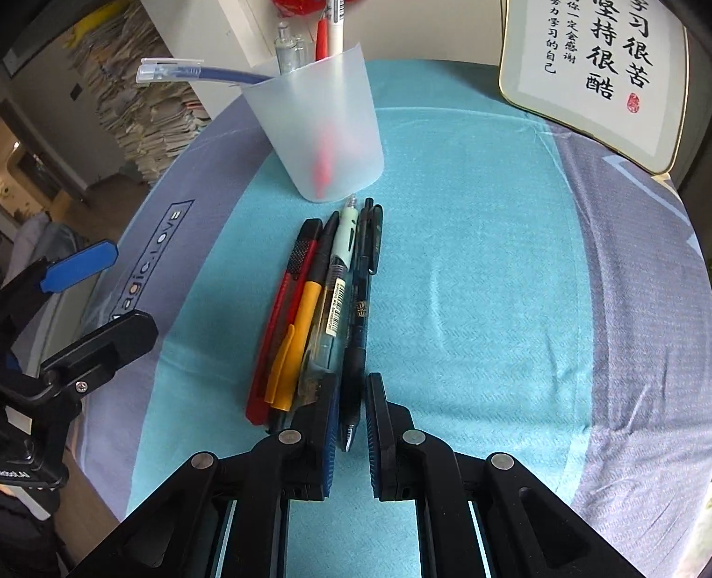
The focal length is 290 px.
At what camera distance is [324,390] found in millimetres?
103

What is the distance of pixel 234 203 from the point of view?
0.217 m

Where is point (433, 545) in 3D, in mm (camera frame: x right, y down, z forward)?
(16, 52, 39)

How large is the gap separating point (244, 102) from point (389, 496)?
477 millimetres

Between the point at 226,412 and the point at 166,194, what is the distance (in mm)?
263

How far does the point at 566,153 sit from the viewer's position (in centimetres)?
16.9

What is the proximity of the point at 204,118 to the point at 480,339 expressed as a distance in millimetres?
1109

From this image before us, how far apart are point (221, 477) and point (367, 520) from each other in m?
0.075

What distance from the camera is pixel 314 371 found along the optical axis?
129 mm

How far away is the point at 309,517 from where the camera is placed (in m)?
0.102

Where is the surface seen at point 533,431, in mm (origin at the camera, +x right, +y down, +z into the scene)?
(79, 62, 98)

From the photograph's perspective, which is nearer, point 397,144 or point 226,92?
point 397,144

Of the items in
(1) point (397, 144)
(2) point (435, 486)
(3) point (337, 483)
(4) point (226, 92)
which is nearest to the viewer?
(2) point (435, 486)

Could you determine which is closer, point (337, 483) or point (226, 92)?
point (337, 483)

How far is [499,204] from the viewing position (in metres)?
0.160

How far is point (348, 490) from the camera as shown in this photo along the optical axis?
10.6 cm

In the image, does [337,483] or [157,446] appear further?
[157,446]

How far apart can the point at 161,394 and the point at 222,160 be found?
23.5cm

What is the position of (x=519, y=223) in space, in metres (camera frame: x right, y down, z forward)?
(0.098, -0.041, 0.151)

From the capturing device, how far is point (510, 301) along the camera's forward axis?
13.1 cm

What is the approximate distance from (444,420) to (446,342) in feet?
0.120

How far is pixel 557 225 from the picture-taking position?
0.473ft

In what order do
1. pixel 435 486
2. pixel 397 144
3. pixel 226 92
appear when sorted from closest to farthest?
1. pixel 435 486
2. pixel 397 144
3. pixel 226 92
